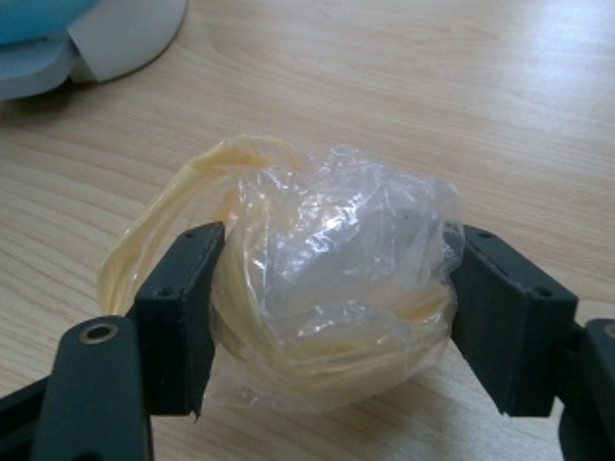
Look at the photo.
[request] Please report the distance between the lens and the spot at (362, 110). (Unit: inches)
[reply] 7.9 inches
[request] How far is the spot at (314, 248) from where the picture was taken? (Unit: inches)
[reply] 3.4 inches
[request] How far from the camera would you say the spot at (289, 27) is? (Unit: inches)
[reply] 10.2 inches
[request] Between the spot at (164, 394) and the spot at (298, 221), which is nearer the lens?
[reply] the spot at (164, 394)
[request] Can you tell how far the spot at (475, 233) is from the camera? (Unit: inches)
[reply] 3.6 inches
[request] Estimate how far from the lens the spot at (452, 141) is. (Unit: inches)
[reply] 7.2 inches
